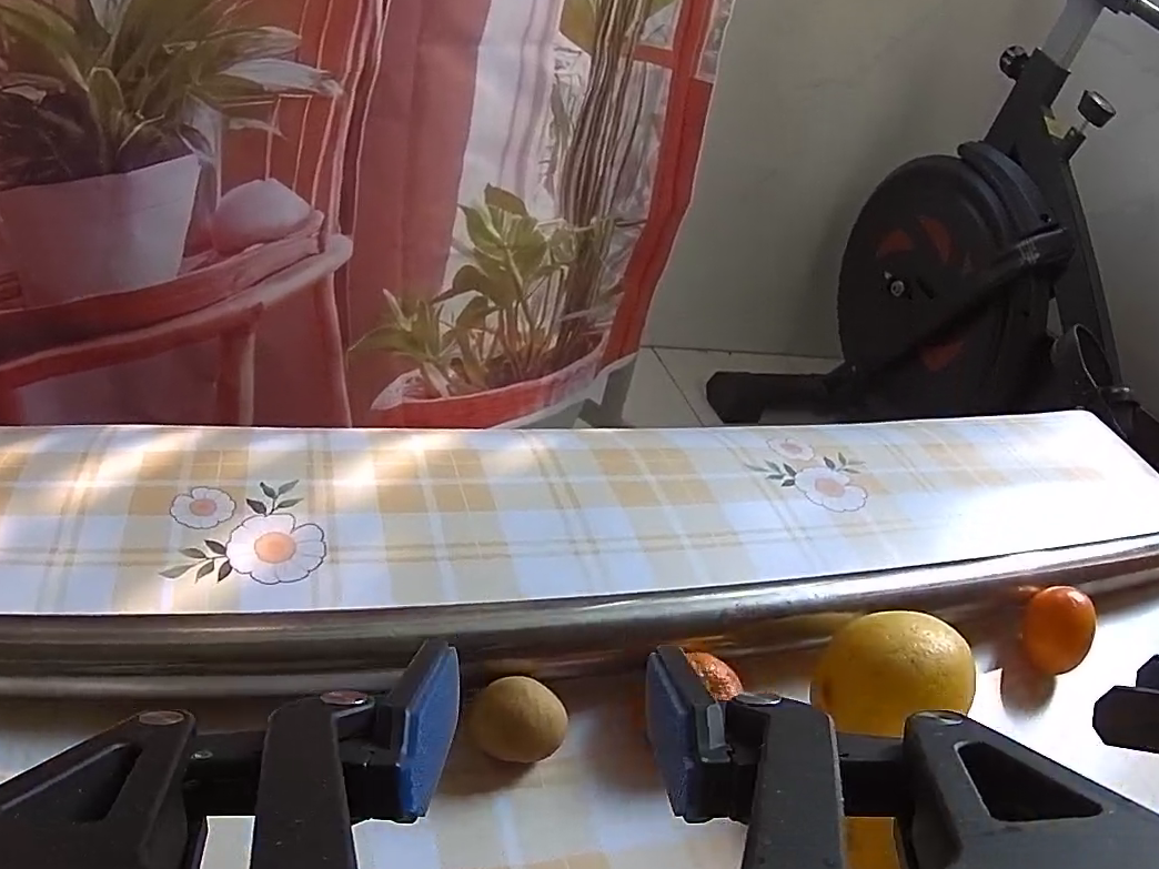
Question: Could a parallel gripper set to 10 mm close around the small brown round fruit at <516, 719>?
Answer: No.

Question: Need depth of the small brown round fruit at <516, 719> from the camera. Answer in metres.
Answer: I'd estimate 0.236 m.

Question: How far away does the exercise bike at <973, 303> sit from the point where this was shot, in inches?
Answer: It's 42.1 in away.

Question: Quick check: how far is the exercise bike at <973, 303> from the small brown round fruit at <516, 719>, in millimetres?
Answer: About 1086 mm apart.

